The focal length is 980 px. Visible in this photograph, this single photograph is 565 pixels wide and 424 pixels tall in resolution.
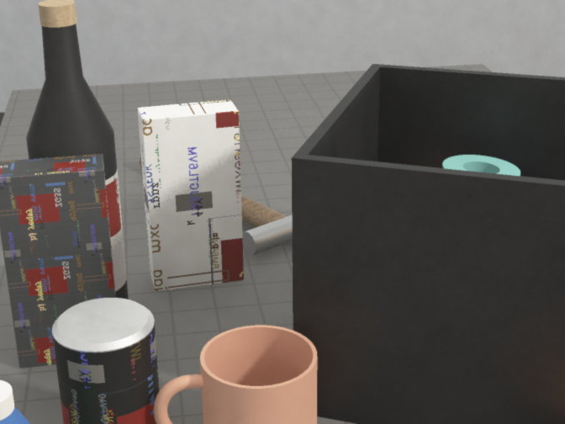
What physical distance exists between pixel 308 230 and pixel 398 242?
0.067 m

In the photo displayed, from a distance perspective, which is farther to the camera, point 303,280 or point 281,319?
point 281,319

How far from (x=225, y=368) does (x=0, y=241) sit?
0.439 metres

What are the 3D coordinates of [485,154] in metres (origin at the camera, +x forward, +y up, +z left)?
(0.921, 0.054, -0.190)

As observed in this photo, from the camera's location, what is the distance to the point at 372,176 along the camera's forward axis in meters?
0.690

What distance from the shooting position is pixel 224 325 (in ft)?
3.019

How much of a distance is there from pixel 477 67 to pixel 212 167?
2.939 feet

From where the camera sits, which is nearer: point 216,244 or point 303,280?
point 303,280

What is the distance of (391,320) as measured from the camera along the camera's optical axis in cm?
73.1

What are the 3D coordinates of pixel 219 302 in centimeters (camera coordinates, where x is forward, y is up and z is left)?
(96.0, -8.9, 6.1)

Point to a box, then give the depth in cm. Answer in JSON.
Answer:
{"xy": [192, 193], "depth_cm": 94.8}

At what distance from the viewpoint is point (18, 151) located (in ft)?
4.444

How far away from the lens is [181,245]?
0.967m

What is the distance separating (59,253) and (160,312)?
15.5 centimetres

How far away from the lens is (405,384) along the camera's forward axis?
0.750 m

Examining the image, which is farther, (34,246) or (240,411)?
(34,246)

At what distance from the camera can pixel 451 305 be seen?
71.1 centimetres

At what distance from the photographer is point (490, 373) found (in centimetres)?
72.3
